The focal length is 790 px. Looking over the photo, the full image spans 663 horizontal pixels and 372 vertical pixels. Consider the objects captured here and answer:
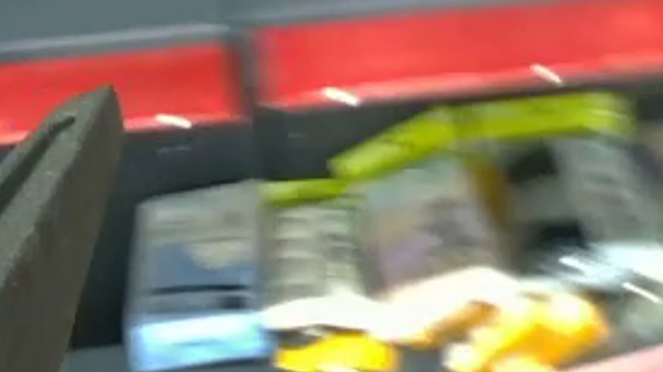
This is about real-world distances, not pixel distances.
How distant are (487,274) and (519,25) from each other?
353 millimetres

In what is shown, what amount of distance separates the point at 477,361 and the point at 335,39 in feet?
1.370

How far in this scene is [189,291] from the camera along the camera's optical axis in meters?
0.746

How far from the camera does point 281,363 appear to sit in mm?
742

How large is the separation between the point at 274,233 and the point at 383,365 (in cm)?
16.5

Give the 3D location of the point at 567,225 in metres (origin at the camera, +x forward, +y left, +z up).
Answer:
(0.721, -0.213, -0.036)

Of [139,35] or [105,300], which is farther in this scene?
[105,300]

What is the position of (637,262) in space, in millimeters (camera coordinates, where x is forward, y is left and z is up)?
(703, -270, -67)

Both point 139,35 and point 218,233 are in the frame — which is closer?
point 139,35

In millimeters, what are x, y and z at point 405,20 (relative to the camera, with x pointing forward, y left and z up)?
(398, -37, 83)

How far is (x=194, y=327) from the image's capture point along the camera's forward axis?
28.65 inches

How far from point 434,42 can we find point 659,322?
0.457 m

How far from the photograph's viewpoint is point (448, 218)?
749 millimetres

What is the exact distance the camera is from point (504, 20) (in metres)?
0.402

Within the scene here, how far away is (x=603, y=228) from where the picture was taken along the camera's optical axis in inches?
28.23

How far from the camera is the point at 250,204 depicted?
81.5cm

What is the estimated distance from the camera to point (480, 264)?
718 millimetres

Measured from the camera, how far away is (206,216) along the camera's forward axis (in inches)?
31.72

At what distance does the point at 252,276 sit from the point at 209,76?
382mm

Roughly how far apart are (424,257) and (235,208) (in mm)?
198
